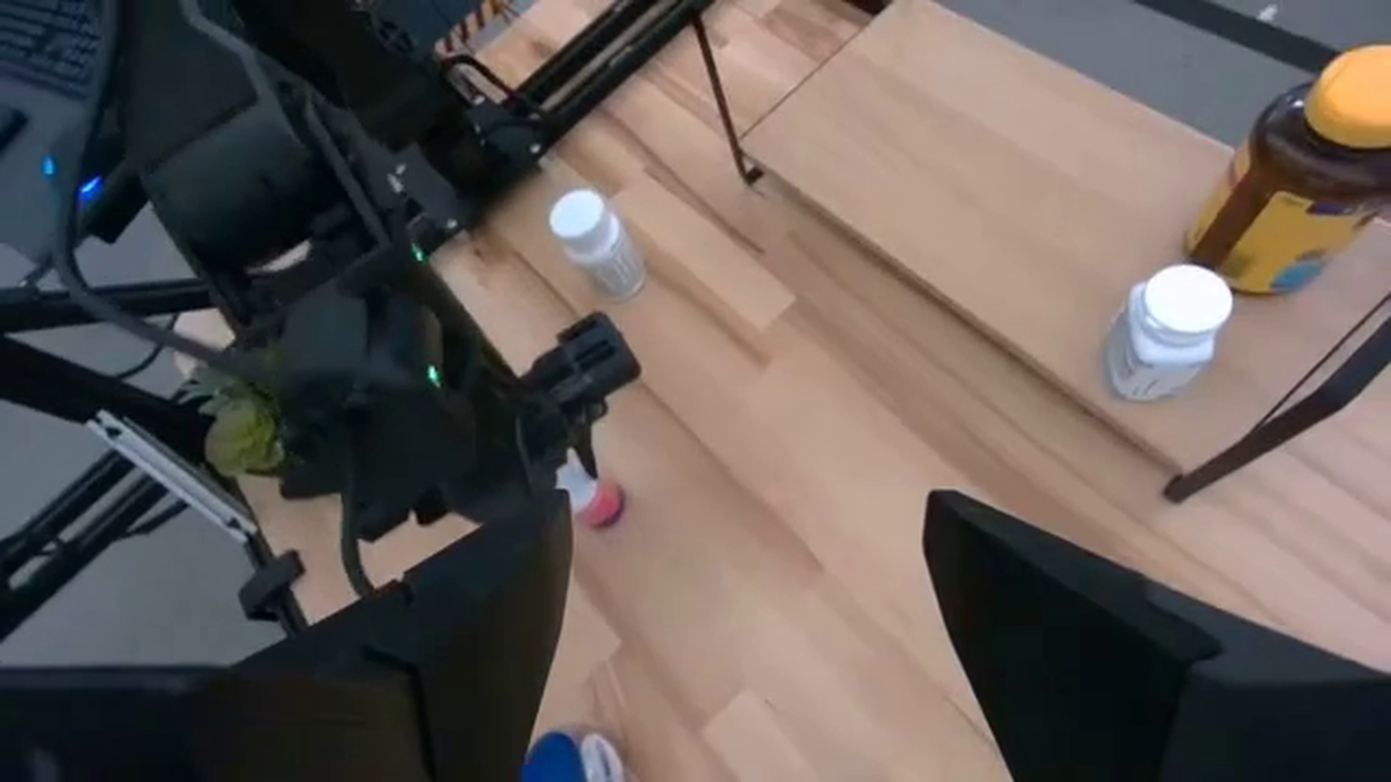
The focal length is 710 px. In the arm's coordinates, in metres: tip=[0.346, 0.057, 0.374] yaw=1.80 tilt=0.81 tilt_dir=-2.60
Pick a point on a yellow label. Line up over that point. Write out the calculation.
Yellow label: at (1300, 229)
Spot straight below the gripper: (892, 653)
Error right in the picture ≈ 0.231 m
Error up in the picture ≈ 0.196 m
Picture right, in the arm's axes = (cos(yaw), sin(yaw)) = (cos(1.80), sin(1.80)) = (-0.227, 0.974)
Picture up, in the arm's axes = (-sin(yaw), cos(yaw)) = (-0.974, -0.227)
Move = error right · picture right + error up · picture up = 0.231 · (-0.227, 0.974) + 0.196 · (-0.974, -0.227) = (-0.243, 0.181) m
Target = tip + move = (0.346, 0.057) + (-0.243, 0.181) = (0.103, 0.238) m
Distance to move = √((-0.243)² + 0.181²) = 0.303 m
Lined up before the move (within 0.02 m)? 0.303 ≥ 0.02, so no
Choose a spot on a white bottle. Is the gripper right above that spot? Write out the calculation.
White bottle: at (1161, 339)
Spot straight below the gripper: (892, 653)
Error right in the picture ≈ 0.157 m
Error up in the picture ≈ 0.144 m
Picture right, in the arm's axes = (cos(yaw), sin(yaw)) = (cos(1.80), sin(1.80)) = (-0.227, 0.974)
Picture up, in the arm's axes = (-sin(yaw), cos(yaw)) = (-0.974, -0.227)
Move = error right · picture right + error up · picture up = 0.157 · (-0.227, 0.974) + 0.144 · (-0.974, -0.227) = (-0.176, 0.120) m
Target = tip + move = (0.346, 0.057) + (-0.176, 0.120) = (0.170, 0.177) m
Distance to move = √((-0.176)² + 0.120²) = 0.213 m
Lined up (within 0.02 m)? 0.213 ≥ 0.02, so no
